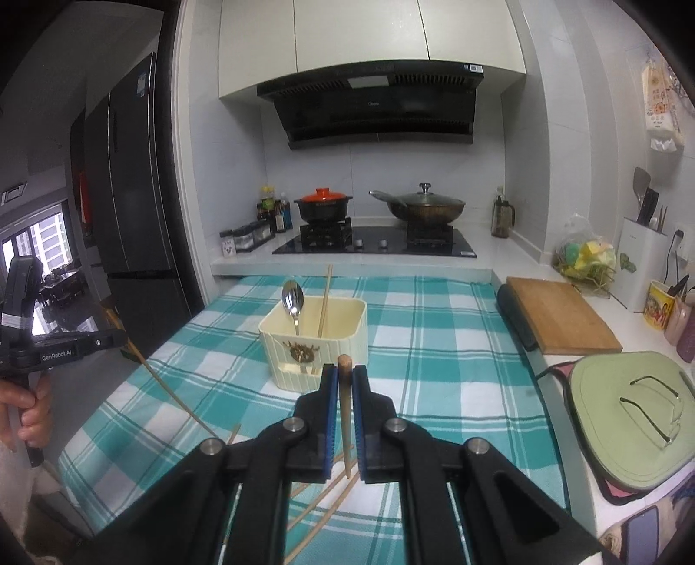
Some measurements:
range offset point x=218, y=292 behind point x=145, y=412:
25.6 inches
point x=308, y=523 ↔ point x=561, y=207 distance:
41.4 inches
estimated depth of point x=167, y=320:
44.6 inches
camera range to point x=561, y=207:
25.0 inches
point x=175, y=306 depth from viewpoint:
42.0 inches
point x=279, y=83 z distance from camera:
30.5 inches
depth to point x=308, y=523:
9.3 inches
